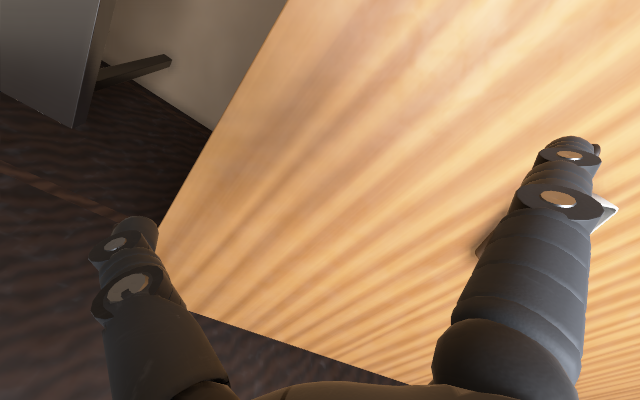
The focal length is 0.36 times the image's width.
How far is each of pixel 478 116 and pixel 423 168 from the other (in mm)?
71

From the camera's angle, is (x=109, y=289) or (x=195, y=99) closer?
(x=109, y=289)

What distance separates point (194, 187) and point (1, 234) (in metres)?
0.415

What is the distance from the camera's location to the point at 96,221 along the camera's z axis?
0.519m

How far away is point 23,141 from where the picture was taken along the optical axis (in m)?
0.528

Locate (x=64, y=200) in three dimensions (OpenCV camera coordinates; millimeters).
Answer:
(-527, 1, 506)

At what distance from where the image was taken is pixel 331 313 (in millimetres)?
458

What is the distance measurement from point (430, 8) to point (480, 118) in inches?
4.45

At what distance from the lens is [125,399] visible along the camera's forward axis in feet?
0.182

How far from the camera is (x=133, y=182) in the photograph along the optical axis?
2.077ft

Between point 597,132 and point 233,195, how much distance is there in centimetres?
39.9

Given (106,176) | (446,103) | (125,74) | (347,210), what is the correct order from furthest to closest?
(125,74) > (106,176) > (347,210) > (446,103)

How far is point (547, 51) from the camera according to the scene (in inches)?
8.29

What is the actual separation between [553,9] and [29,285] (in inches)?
29.22

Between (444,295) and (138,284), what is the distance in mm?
465

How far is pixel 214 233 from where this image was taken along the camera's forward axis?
33.3cm

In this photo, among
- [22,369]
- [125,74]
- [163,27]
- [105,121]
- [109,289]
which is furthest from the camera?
[163,27]

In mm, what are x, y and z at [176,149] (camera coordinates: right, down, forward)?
(-474, -167, 811)

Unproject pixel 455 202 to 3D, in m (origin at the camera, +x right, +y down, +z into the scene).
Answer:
(0.169, 0.003, 0.306)

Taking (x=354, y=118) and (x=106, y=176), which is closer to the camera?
(x=354, y=118)

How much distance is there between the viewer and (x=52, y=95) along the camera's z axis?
1.571 ft

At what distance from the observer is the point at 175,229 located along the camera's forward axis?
0.328m

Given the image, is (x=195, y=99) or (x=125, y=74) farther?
(x=195, y=99)
